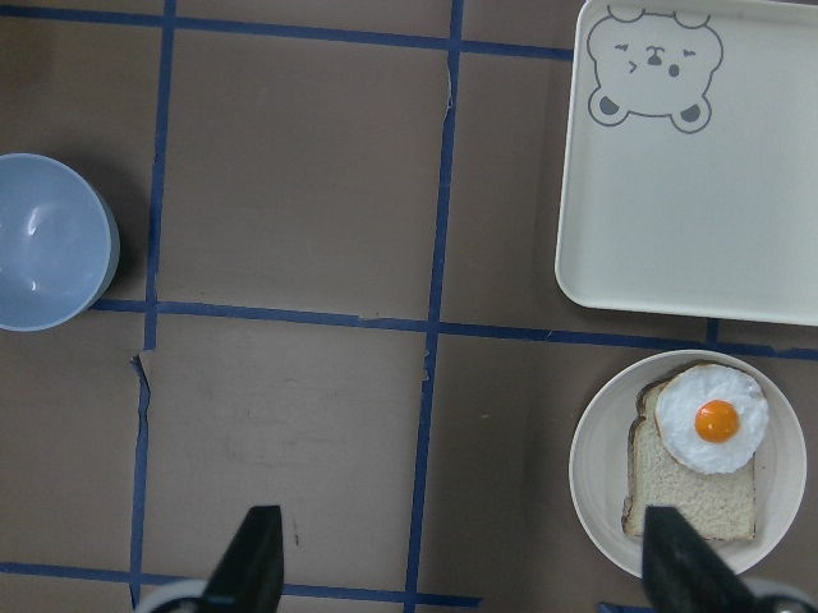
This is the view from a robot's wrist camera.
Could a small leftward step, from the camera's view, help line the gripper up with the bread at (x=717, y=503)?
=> No
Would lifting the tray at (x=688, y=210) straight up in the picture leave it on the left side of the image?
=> No
